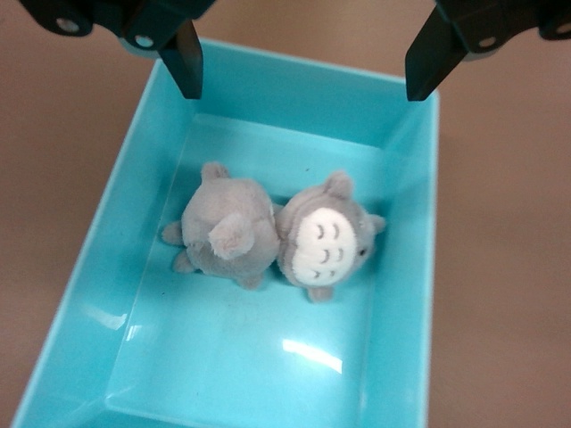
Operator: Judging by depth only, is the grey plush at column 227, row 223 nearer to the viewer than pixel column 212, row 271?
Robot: yes
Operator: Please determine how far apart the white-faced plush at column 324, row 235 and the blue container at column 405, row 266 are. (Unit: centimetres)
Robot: 7
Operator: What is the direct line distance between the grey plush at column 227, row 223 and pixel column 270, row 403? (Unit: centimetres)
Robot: 17
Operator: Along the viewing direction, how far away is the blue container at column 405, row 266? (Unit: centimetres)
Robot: 28
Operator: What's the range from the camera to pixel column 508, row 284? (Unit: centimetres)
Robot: 35
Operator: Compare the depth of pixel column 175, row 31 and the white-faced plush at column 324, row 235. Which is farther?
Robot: white-faced plush at column 324, row 235
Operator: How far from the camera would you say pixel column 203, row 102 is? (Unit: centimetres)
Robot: 37
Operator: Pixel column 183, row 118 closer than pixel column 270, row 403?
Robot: no
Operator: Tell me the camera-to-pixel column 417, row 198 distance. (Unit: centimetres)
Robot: 29
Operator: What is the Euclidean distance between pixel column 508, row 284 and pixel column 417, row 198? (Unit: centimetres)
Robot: 16
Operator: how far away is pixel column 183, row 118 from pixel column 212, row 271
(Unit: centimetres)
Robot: 17
